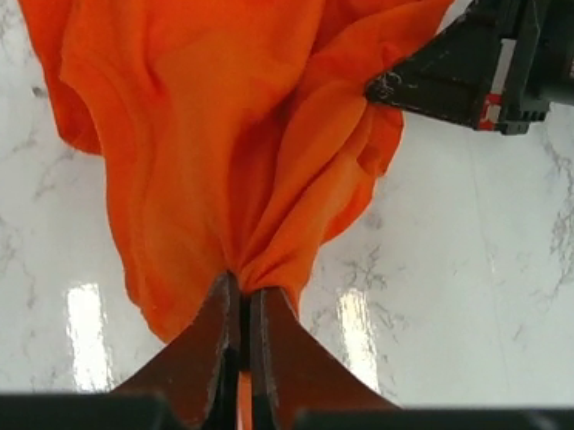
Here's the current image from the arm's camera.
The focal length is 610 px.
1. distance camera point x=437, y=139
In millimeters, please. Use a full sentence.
Point x=437, y=139 lies at roughly 440 mm from the camera.
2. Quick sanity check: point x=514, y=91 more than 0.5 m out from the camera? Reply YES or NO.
NO
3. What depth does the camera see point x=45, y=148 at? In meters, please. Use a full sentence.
Point x=45, y=148 appears at a camera distance of 0.39 m.
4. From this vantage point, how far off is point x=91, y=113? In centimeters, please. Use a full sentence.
From where the picture was taken, point x=91, y=113 is about 36 cm away.
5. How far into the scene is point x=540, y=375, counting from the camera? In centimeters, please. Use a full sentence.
Point x=540, y=375 appears at a camera distance of 43 cm.
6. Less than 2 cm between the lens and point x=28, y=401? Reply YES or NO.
NO
